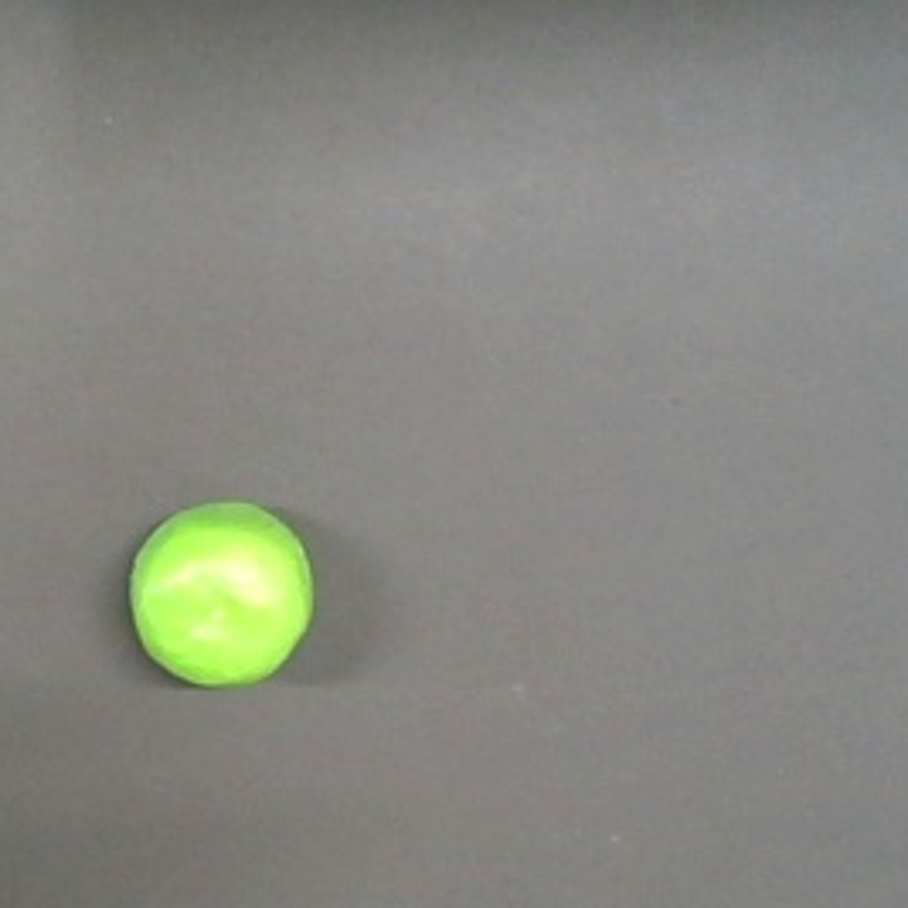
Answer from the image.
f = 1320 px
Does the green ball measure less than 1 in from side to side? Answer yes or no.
no
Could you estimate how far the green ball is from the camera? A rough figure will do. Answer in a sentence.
The depth is 21 in.
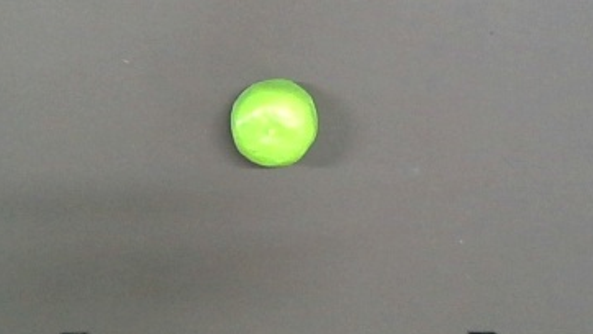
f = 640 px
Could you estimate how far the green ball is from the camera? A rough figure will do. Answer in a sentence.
The depth is 21 in.
